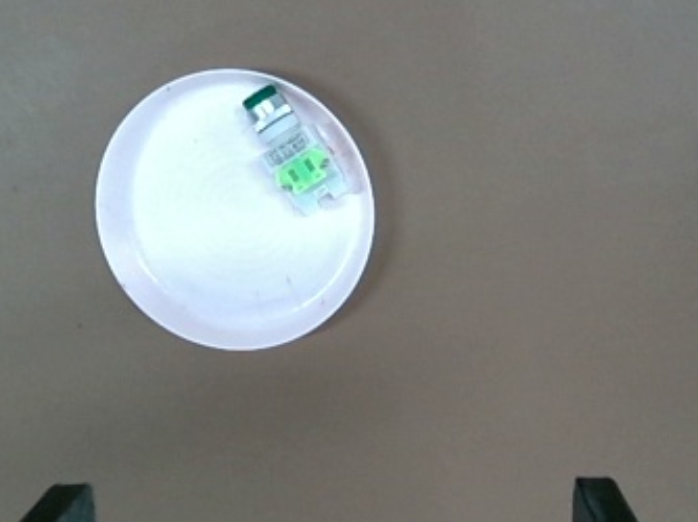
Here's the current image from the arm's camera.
What's the remaining forward stroke to the white plate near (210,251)? Tell me briefly.
=> 0.383 m or so.
How big is the sideways gap from the hand to the white plate, and which way? Answer in a sentence.
=> My estimate is 0.113 m to the left.
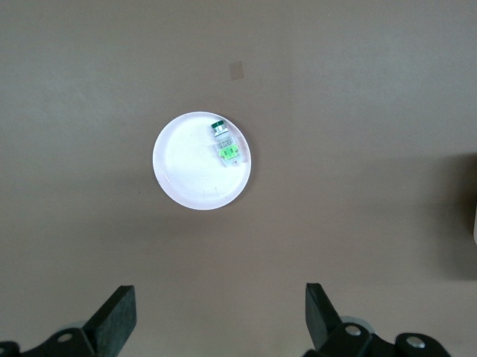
What's the remaining forward stroke to the white plate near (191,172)? Tell me briefly.
=> 0.401 m or so.
How big is the sideways gap from the hand to the white plate, and which way? Answer in a sentence.
=> My estimate is 0.087 m to the left.
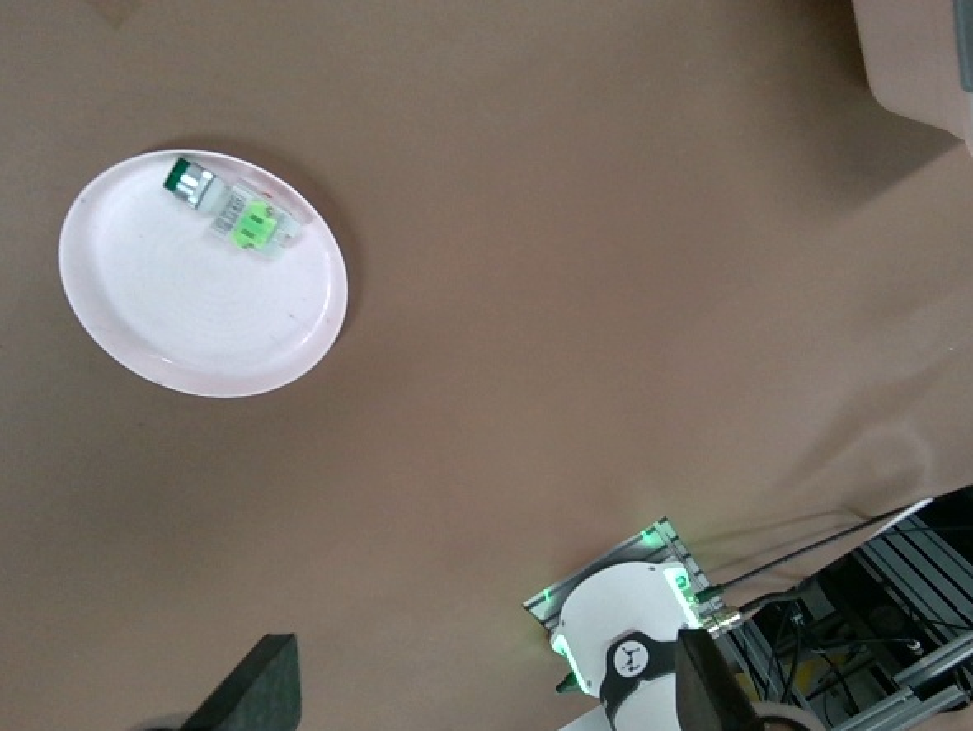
What's the remaining forward stroke to the white plate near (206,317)? Tell me briefly.
=> 0.327 m or so.
How big is the sideways gap from the hand to the white plate, and which way? Answer in a sentence.
=> My estimate is 0.237 m to the left.
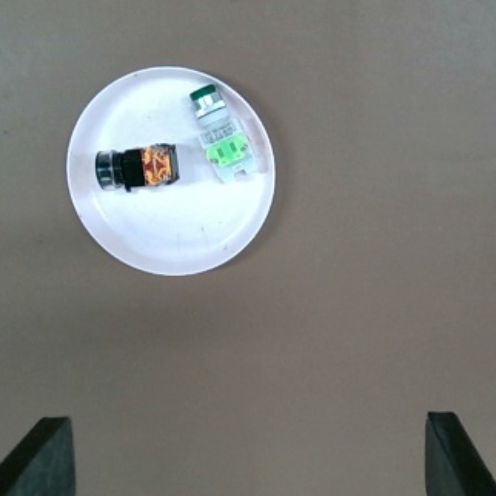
What's the remaining forward stroke to the white plate near (185,227)? Tell me briefly.
=> 0.387 m or so.
How big is the sideways gap from the hand to the white plate near (185,227), and which way? Answer in a sentence.
=> My estimate is 0.088 m to the left.
